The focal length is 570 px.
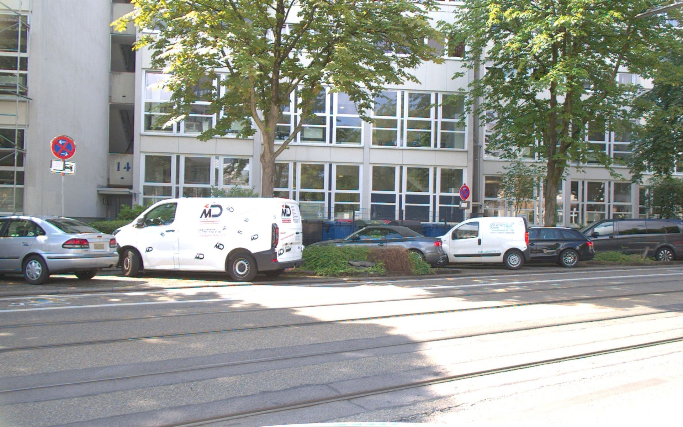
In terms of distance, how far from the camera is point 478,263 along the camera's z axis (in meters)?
20.9

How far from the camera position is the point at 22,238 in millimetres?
12431

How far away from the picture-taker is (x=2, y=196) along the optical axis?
64.3 ft

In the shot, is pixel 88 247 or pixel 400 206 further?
pixel 400 206

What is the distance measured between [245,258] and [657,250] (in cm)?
1922

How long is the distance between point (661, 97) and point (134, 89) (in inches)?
1050

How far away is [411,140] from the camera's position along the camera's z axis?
34.4 m

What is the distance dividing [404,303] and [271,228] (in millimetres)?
4829

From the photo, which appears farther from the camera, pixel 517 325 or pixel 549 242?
pixel 549 242

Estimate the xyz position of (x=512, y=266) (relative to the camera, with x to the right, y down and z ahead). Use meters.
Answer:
(5.46, 1.78, 18.98)

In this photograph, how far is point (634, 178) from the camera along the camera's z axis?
3706 centimetres

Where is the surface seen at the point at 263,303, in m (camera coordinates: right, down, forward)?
(-1.36, 1.46, 9.37)

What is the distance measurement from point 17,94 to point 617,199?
3364 centimetres

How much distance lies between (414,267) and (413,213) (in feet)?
30.0

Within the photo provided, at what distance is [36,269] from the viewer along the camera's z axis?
482 inches

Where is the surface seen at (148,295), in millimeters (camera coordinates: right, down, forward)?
(-3575, 1469, 10329)

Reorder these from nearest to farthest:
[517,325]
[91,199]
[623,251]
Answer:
[517,325]
[623,251]
[91,199]

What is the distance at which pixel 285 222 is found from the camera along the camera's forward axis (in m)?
13.6

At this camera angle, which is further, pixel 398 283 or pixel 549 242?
pixel 549 242

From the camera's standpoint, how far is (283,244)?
1353 centimetres

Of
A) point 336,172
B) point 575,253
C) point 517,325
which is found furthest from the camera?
point 336,172

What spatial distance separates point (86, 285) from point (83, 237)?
119 centimetres

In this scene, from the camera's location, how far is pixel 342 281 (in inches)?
528
